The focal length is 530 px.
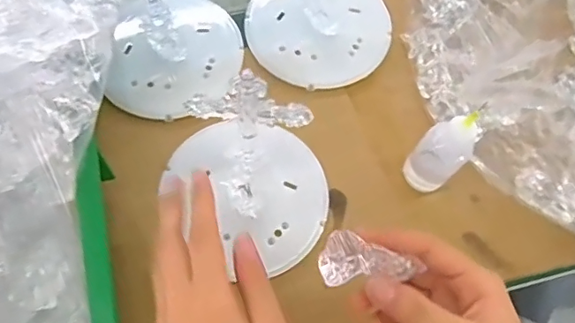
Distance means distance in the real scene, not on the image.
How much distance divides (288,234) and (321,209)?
3.4cm

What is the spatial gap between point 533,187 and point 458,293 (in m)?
0.168

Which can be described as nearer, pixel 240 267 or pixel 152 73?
pixel 240 267

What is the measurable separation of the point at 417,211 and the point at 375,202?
1.34 inches

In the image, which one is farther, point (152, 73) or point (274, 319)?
point (152, 73)

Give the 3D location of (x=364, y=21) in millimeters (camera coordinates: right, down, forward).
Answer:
(69, -127, 480)

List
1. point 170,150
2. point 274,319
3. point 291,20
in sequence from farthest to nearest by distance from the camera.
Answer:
point 291,20 → point 170,150 → point 274,319

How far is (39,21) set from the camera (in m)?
0.282

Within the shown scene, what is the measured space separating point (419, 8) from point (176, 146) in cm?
25.7

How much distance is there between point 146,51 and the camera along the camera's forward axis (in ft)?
1.485

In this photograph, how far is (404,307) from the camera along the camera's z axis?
11.11 inches

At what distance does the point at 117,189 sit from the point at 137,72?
10.4cm

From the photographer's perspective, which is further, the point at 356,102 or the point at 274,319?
the point at 356,102

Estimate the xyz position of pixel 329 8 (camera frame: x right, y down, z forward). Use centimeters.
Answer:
(3.7, -13.8, 47.5)

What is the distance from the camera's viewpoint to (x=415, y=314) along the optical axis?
28.1 centimetres

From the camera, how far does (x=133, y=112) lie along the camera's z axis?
0.428 m

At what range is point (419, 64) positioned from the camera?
466 mm

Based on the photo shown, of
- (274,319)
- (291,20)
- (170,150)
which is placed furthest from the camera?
(291,20)

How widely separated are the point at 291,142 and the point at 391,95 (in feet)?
0.324

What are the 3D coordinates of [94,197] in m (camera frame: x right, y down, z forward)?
(-0.119, 0.022, 0.319)

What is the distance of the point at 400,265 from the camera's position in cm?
28.4

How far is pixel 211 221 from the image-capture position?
0.289m

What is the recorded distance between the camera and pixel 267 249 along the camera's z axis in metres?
0.397
